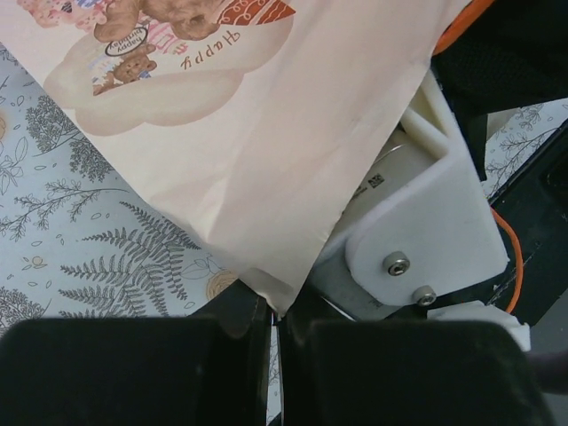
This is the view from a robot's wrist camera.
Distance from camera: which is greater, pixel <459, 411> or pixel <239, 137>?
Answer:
pixel <239, 137>
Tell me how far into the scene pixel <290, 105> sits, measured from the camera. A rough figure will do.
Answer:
about 10 cm
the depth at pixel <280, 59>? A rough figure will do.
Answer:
about 10 cm
